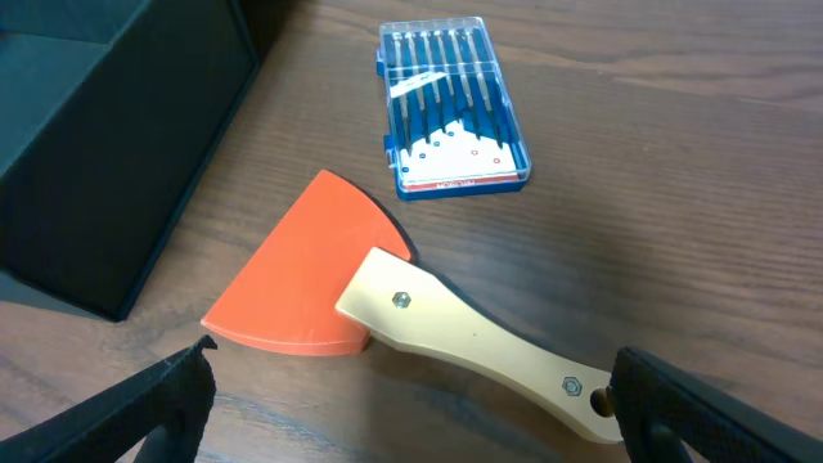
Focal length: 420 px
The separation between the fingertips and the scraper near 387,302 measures 8.4 cm.
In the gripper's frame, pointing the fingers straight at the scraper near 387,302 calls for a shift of 0.9 cm to the left and 3.2 cm down.
